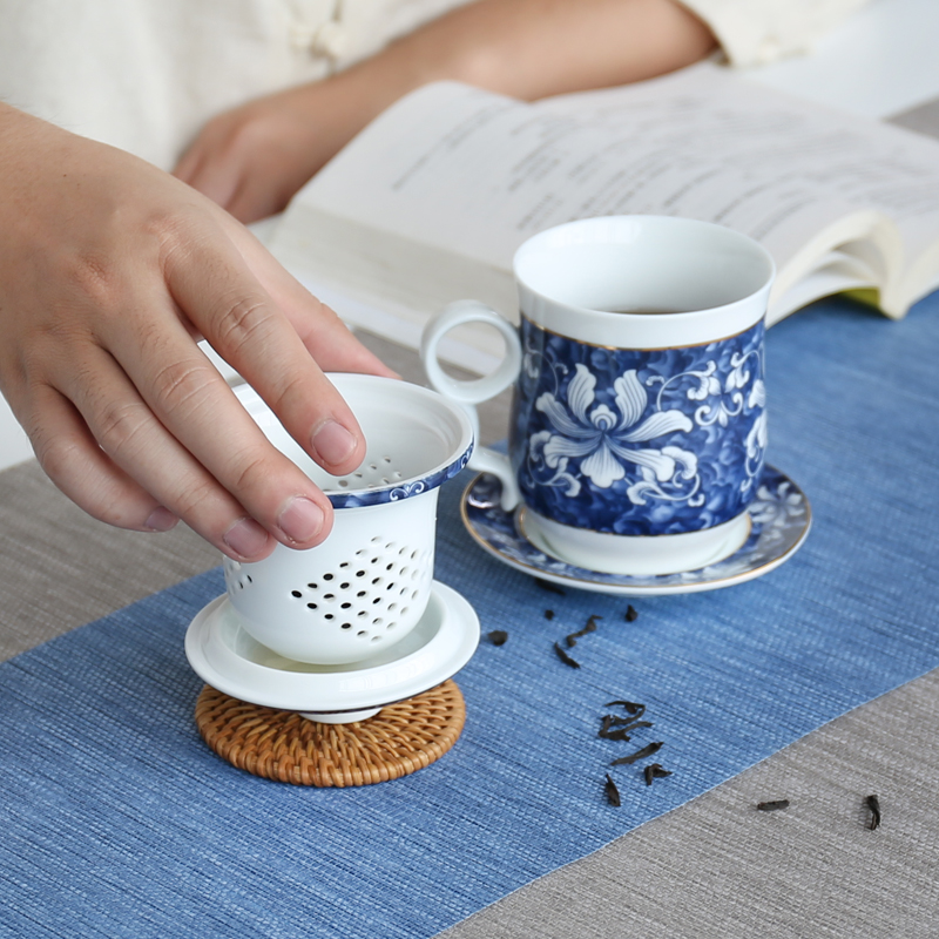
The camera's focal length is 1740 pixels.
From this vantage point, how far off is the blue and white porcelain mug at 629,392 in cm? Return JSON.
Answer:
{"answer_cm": 57.5}
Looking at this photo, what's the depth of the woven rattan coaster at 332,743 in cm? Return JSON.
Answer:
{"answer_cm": 52.4}
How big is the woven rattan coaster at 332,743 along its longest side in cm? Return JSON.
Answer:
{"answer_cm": 7.8}
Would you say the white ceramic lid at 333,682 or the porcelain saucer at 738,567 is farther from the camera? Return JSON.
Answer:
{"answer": "porcelain saucer"}
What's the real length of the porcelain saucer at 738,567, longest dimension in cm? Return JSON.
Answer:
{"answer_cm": 11.5}
